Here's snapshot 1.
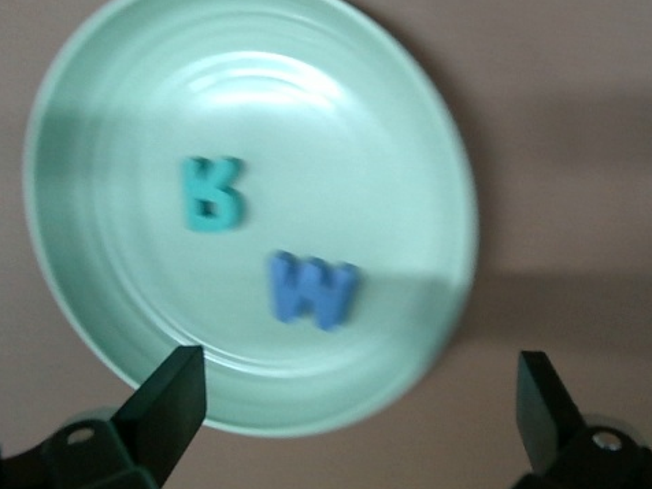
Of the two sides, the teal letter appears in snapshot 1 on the left.
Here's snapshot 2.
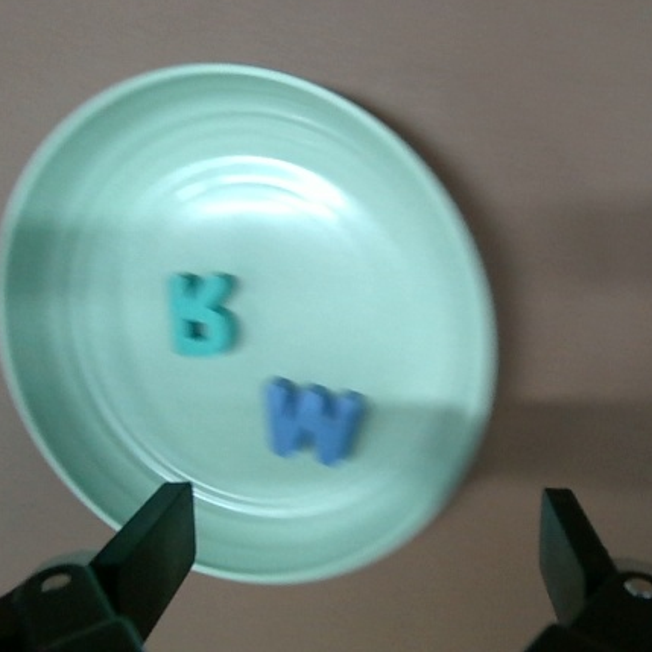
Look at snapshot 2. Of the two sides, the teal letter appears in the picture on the left.
